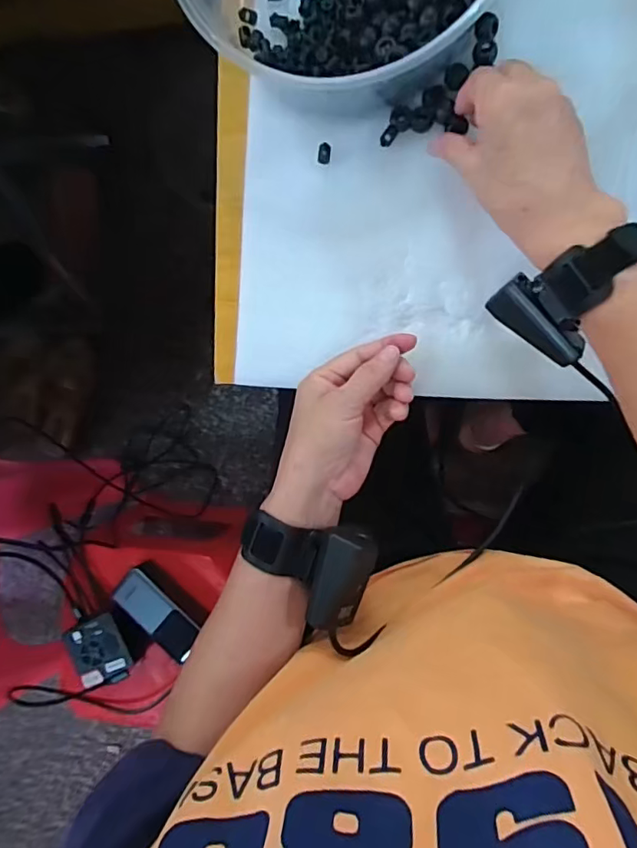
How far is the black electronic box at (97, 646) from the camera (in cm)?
73.6
